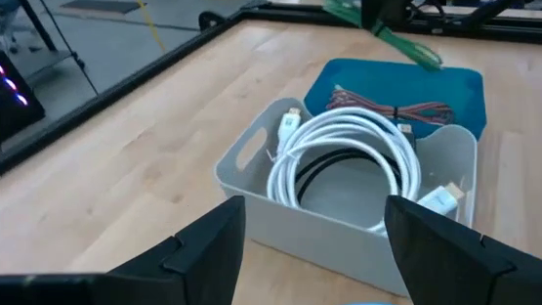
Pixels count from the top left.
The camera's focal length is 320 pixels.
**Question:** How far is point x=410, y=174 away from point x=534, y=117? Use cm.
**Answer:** 26.3 cm

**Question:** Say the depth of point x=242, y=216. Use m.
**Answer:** 0.099 m

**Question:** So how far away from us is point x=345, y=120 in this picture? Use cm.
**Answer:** 30.1 cm

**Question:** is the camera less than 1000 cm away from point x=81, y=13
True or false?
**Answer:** true

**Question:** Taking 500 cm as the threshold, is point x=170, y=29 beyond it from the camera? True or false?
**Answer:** false

